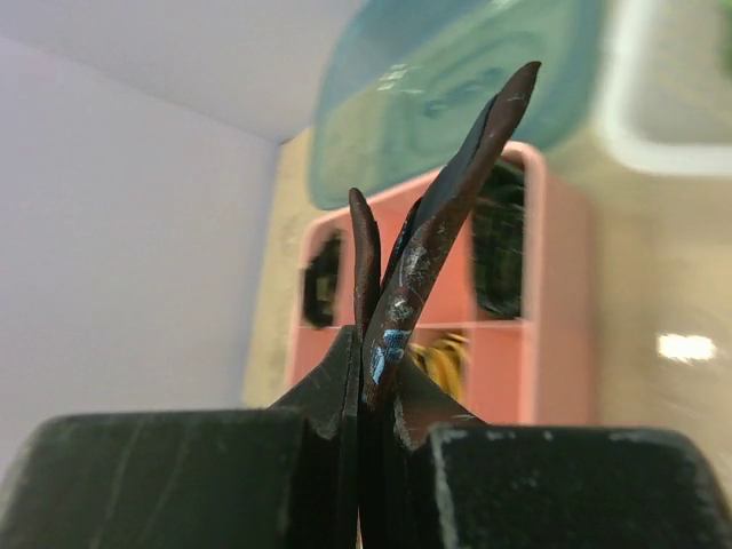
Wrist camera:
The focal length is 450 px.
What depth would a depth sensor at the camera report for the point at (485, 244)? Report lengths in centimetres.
roughly 31.0 cm
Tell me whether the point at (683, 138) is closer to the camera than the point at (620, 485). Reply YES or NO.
NO
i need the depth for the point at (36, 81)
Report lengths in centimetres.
roughly 68.6 cm
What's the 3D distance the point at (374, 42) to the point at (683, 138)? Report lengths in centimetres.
roughly 41.4 cm
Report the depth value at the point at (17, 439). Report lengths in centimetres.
roughly 65.2 cm
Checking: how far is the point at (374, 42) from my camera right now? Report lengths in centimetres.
roughly 53.9 cm
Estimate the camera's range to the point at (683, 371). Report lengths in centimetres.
roughly 26.0 cm
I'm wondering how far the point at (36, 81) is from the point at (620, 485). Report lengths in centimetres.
roughly 90.8 cm
